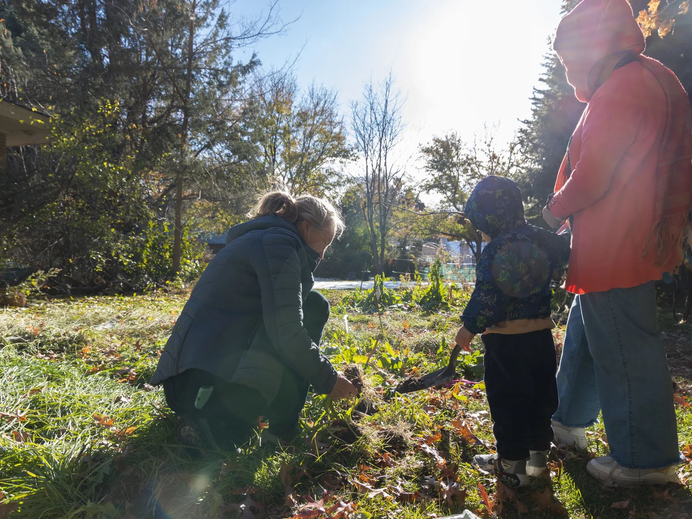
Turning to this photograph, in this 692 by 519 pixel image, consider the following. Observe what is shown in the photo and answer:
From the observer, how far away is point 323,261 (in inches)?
1039

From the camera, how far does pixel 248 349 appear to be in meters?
1.92

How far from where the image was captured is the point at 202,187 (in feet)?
39.2

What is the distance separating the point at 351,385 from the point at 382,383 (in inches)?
37.6

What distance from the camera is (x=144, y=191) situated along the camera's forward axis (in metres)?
10.4

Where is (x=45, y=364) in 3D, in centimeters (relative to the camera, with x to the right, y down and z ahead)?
(-227, 80, 312)

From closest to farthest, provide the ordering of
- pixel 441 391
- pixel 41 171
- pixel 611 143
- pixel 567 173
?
1. pixel 611 143
2. pixel 567 173
3. pixel 441 391
4. pixel 41 171

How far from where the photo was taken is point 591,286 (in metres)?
1.70

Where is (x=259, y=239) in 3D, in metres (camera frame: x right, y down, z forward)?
(-0.40, -0.09, 1.91)

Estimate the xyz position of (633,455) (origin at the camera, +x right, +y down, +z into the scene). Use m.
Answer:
(1.17, 0.80, 1.67)

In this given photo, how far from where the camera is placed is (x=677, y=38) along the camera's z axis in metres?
7.92

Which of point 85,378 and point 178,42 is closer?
point 85,378

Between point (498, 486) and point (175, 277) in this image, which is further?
point (175, 277)

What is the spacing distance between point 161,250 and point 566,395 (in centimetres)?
1021

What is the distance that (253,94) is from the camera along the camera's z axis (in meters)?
13.3

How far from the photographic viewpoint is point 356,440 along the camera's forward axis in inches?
80.4

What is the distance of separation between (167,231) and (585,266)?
10518 mm

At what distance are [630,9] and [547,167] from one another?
30.6 ft

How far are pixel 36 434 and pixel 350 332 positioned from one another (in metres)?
3.01

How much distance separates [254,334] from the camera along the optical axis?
198 centimetres

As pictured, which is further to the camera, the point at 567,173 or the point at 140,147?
the point at 140,147

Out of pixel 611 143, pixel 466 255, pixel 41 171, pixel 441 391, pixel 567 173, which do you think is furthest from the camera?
pixel 466 255

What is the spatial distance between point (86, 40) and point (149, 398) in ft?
40.9
